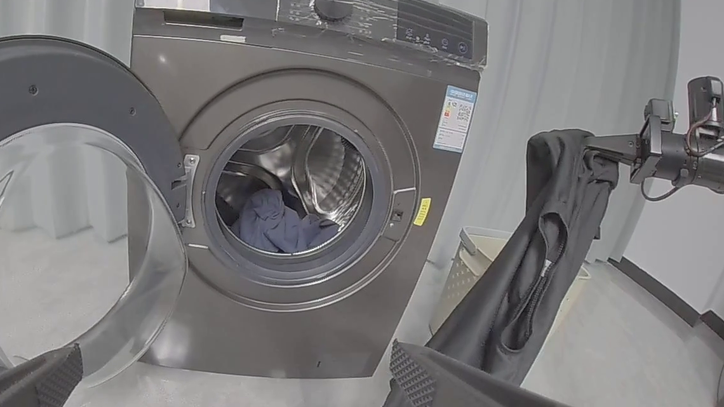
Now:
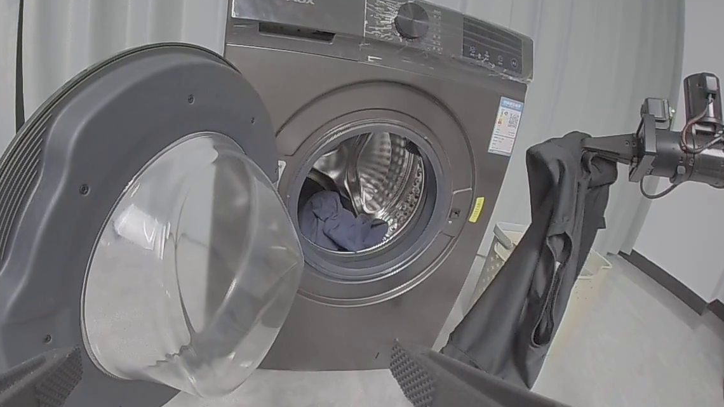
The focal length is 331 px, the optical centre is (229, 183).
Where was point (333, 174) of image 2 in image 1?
[281, 171]
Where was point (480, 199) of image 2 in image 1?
[426, 200]
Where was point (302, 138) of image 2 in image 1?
[217, 131]
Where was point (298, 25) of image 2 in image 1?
[204, 11]
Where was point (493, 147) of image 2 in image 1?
[440, 142]
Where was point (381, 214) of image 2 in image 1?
[334, 215]
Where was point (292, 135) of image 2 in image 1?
[205, 128]
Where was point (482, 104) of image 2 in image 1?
[424, 94]
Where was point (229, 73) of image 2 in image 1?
[95, 63]
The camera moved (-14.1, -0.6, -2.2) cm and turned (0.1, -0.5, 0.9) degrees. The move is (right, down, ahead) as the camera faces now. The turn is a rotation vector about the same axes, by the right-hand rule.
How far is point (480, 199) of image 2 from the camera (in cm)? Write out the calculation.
In image 1: (426, 200)
Lens distortion: too large to triangulate
Depth ≈ 57.1 cm
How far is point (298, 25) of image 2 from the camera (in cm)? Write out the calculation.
In image 1: (204, 11)
Lens distortion: too large to triangulate
Depth ≈ 47.0 cm
